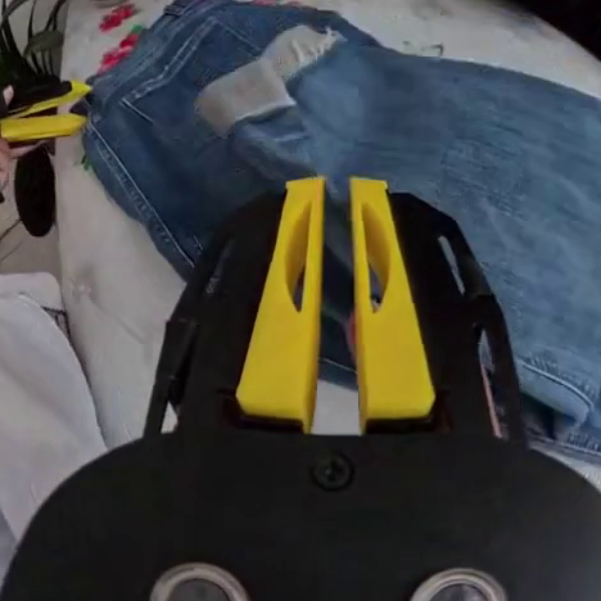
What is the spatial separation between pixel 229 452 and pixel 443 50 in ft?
1.578

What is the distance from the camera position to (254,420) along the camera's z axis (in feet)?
0.228

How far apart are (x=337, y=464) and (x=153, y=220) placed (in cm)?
38.0

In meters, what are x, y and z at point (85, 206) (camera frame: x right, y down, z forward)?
(-0.306, -0.115, 0.445)

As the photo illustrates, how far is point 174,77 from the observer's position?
41.5 cm

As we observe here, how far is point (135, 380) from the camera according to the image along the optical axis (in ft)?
1.226

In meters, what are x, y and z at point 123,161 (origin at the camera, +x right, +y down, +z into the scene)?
(-0.230, -0.165, 0.404)

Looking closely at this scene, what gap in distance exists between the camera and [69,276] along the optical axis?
0.424m

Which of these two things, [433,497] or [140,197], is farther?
[140,197]

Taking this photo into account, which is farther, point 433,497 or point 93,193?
point 93,193

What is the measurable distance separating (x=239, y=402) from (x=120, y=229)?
0.425 metres

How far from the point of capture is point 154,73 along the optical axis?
0.423 m

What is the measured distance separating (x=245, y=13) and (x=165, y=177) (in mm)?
275

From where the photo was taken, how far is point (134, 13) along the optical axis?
55.6 cm

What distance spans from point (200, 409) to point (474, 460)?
0.048 meters

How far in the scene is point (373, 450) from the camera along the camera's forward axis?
56 millimetres

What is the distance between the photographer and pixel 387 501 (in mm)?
50

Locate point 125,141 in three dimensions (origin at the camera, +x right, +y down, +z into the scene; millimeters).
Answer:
(-236, -194, 408)

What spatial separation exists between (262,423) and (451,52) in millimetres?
471

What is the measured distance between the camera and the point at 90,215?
1.444ft
